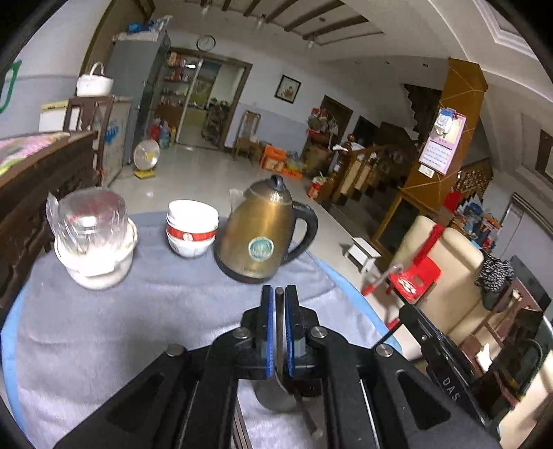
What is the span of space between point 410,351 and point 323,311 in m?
1.393

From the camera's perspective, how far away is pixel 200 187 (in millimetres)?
2348

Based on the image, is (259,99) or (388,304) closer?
(388,304)

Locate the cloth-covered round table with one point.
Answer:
(104, 328)

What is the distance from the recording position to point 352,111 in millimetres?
4560

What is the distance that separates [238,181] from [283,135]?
2.275 metres

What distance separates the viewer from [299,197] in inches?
130.06

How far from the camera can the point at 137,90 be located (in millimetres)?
1635

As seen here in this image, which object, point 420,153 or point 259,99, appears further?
point 259,99

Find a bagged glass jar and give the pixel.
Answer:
(92, 242)

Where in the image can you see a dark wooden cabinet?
[38, 179]

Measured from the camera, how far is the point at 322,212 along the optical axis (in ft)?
9.917

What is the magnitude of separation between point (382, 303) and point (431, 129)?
73.04 inches

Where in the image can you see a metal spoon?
[279, 332]

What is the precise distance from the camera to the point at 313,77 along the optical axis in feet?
12.379

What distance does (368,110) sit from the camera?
4587 millimetres

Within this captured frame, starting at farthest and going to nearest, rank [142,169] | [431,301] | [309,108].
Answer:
[309,108], [142,169], [431,301]

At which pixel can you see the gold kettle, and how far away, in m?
[256,230], 0.424 m

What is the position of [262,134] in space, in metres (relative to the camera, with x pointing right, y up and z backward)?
(-0.296, 2.262, -4.302)

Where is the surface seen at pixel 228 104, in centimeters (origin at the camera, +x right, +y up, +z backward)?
(-104.5, 293.8, -395.1)

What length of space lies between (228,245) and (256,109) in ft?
14.553

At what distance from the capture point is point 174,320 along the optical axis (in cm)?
32.8

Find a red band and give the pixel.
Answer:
[201, 236]
